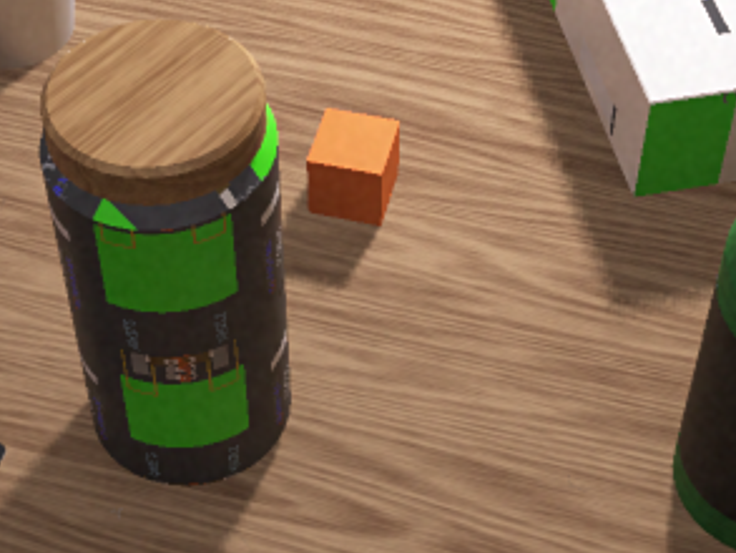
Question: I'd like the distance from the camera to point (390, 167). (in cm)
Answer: About 64.3 centimeters

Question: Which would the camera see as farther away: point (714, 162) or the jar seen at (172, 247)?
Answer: Point (714, 162)

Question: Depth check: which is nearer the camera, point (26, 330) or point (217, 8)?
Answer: Point (26, 330)

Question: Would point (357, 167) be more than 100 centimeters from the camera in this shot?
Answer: No

